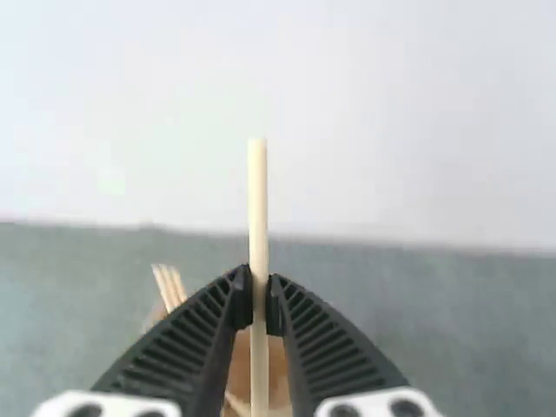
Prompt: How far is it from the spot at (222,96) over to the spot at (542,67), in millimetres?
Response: 333 millimetres.

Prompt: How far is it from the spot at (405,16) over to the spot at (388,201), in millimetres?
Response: 235 millimetres.

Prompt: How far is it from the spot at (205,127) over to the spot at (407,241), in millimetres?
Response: 321 millimetres.

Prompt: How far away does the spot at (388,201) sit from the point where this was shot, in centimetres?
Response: 53.2 centimetres.

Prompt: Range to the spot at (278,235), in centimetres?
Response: 60.4 centimetres.

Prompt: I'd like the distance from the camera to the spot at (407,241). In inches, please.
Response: 22.2 inches.

